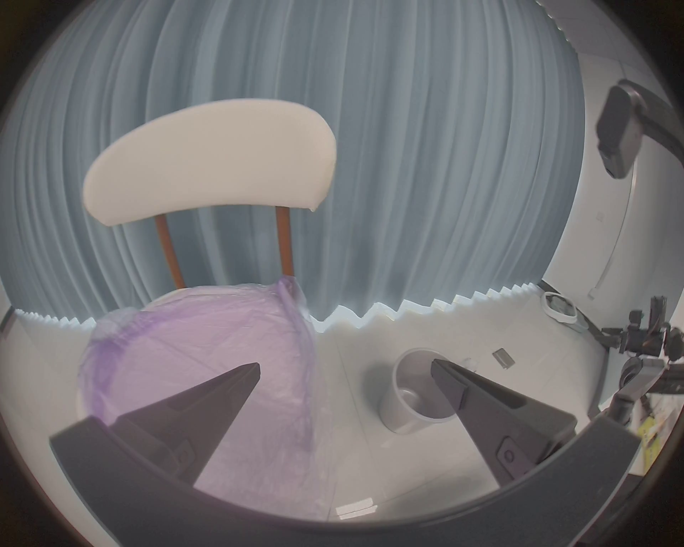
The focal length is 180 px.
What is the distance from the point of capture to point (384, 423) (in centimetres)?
50.7

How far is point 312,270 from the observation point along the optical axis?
0.751 meters

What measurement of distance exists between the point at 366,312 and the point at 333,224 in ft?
1.635

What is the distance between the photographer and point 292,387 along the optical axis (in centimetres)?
21.4

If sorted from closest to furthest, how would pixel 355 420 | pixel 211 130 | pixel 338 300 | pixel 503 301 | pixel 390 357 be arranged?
pixel 211 130 < pixel 355 420 < pixel 390 357 < pixel 338 300 < pixel 503 301

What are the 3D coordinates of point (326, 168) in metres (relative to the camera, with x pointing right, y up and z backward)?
(-0.021, 0.149, -0.240)

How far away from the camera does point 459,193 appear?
705mm

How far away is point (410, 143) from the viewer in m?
0.580

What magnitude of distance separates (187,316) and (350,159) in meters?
0.623

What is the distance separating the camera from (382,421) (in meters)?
0.519

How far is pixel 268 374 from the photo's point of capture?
221 millimetres

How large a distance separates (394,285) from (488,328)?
0.693m

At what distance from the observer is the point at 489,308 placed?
1094 mm

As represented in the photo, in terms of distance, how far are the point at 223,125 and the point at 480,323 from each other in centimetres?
140.5

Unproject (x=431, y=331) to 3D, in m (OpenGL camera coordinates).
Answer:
(0.482, -0.307, -0.906)

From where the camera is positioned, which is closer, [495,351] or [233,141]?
[233,141]

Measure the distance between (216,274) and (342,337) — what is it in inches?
24.10

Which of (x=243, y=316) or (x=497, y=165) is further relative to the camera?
(x=497, y=165)

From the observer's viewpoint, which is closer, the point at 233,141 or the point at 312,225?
the point at 233,141

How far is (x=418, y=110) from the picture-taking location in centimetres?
49.0

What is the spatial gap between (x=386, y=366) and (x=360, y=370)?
116mm

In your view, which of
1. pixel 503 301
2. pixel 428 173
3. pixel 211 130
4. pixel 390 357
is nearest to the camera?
pixel 211 130

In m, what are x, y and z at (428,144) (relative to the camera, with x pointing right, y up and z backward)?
(0.335, 0.496, -0.575)
